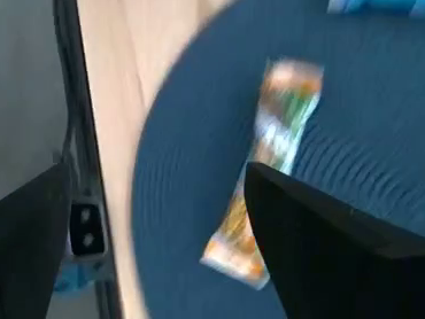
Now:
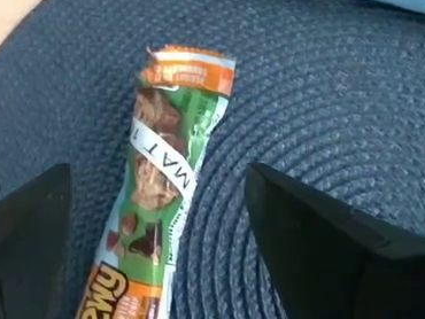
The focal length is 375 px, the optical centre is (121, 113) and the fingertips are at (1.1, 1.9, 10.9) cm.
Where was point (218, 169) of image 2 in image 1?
[312, 143]
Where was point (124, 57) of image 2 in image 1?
[252, 68]
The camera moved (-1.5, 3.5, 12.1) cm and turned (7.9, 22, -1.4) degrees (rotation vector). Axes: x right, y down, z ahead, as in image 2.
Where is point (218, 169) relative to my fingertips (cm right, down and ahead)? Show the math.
Same point in image 1: (312, 143)
Lens distortion: small
Corrected for the turn = (312, 143) rotated by (-7.9, -22, 1.4) degrees = (154, 193)
Disparity in x = 154 - 218 = -64 px
Pixels from centre = 154 - 121 = 33 px
Depth = (focal length × move right - pixels from centre × move ahead) / disparity = (375 × (-1.5) - 33 × 12.1) / (-64) = (-562.5 - 399.3) / (-64) = -961.8 / (-64) = 15.0 cm
Right of the camera = (x - centre x) × depth / focal length = (218 - 121) × 15.0 / 375 = 3.9 cm
Down from the camera = (y - centre y) × depth / focal length = (169 - 113) × 15.0 / 375 = 2.2 cm
From the fingertips = (right, down, depth) - fingertips = (3.9, 2.2, 15.0) - (1.1, 1.9, 10.9) = (2.8, 0.3, 4.1) cm
Is that point where the fingertips would close? no
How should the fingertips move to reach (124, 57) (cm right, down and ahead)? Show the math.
Same point in image 1: (252, 68)
Lens distortion: small
Corrected for the turn = (252, 68) rotated by (-7.9, -22, 1.4) degrees = (103, 123)
Disparity in y = 123 - 57 = 66 px
Pixels from centre = 123 - 113 = 10 px
Depth = (focal length × move down - pixels from centre × move ahead) / disparity = (375 × 3.5 - 10 × 12.1) / 66 = (1312.5 - 121) / 66 = 1191.5 / 66 = 18.1 cm
Right of the camera = (x - centre x) × depth / focal length = (124 - 121) × 18.1 / 375 = 0.1 cm
Down from the camera = (y - centre y) × depth / focal length = (57 - 113) × 18.1 / 375 = -2.7 cm
From the fingertips = (right, down, depth) - fingertips = (0.1, -2.7, 18.1) - (1.1, 1.9, 10.9) = (-1.0, -4.6, 7.2) cm
Is that point where the fingertips would close? no
